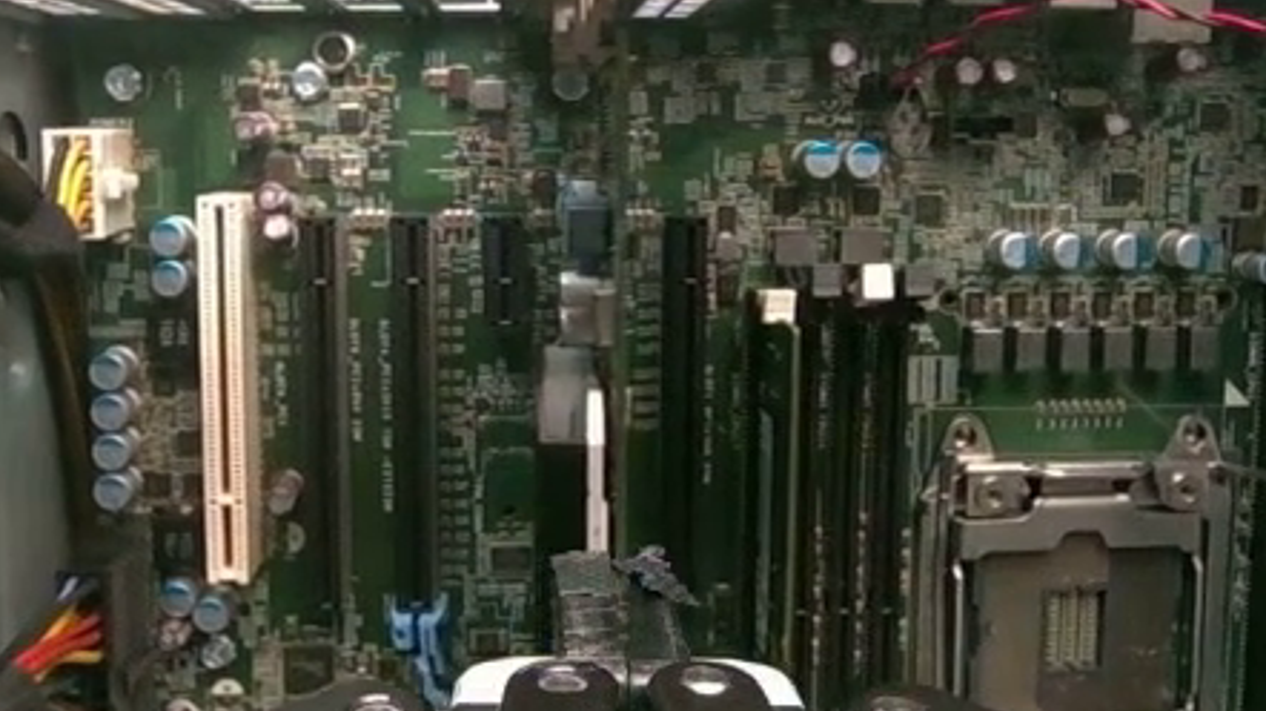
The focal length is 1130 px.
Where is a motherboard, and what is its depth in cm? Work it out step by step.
Position in the image: (843, 319)
Opposite edges: (92, 329), (1260, 377)
Size in the image = sqrt((1260 - 92)**2 + (377 - 329)**2) = 1169 px
Physical size ~ 27.4 cm
Depth = focal length * physical size / size in the image = 1130 * 27.4 / 1169 = 26.5 cm
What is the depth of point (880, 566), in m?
0.264
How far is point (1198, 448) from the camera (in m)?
0.267
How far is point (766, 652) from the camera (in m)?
0.263
